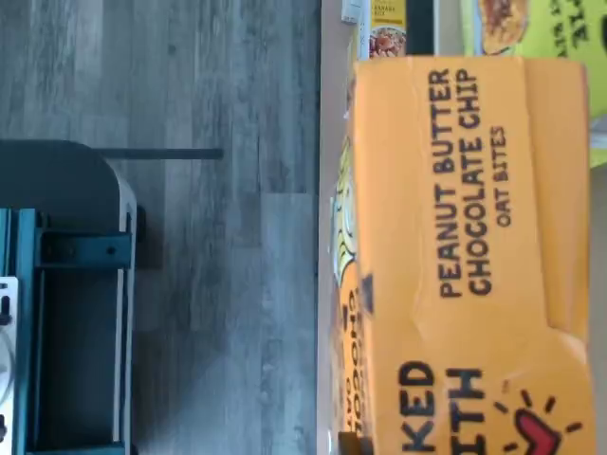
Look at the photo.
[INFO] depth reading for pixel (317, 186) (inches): 41.4
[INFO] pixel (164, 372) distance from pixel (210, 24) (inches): 25.2
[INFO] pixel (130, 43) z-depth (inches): 41.9
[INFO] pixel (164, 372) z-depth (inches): 38.8
